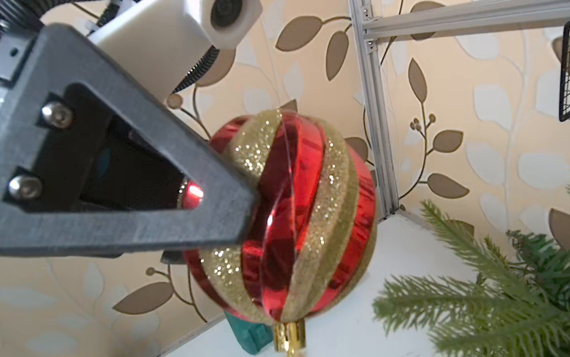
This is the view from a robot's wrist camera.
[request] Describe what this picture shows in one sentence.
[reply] A robot gripper holds a shiny red and glittery gold Christmas bauble above a white surface, with green artificial fir branches to the right and leaf-patterned wallpaper behind.
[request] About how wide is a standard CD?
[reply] A standard CD is about 12 centimetres across.
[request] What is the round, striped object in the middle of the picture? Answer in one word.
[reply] Bauble
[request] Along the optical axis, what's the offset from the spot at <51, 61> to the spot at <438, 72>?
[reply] 540 millimeters.
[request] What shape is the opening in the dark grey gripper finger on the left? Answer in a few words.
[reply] Roughly triangular
